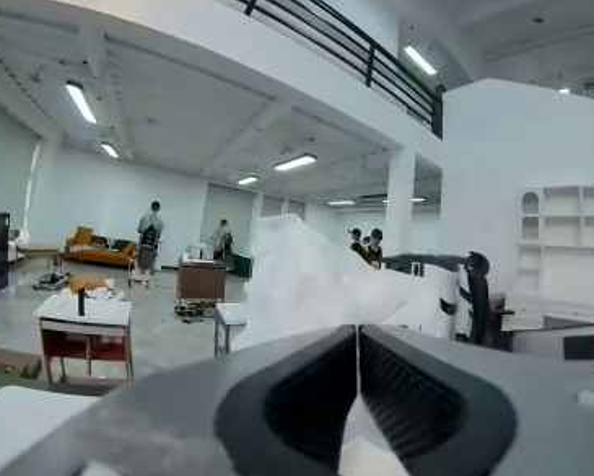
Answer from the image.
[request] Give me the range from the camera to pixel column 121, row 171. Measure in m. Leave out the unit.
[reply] 4.66
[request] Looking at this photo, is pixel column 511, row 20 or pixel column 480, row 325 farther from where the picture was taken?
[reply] pixel column 511, row 20
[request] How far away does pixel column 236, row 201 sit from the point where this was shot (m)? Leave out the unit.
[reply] 5.35
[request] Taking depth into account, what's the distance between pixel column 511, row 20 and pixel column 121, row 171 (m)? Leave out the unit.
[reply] 8.13
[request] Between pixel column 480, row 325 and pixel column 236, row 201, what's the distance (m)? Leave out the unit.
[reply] 4.94
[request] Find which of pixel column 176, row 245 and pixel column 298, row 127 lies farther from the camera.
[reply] pixel column 176, row 245
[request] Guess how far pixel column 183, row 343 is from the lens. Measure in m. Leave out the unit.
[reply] 2.70
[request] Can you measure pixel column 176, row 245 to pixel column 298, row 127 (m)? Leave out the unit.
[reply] 3.88
